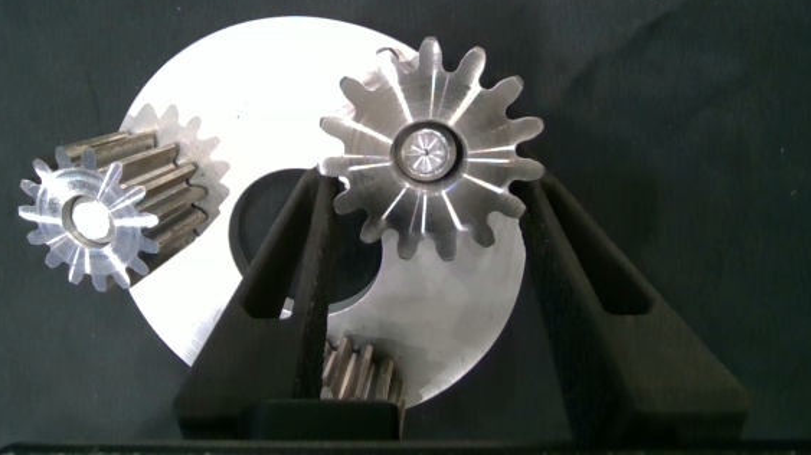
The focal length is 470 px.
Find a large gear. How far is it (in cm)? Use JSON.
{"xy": [428, 166], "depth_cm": 10.0}
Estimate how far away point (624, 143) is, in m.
0.135
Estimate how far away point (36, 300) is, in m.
0.182
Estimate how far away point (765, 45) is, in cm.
12.3
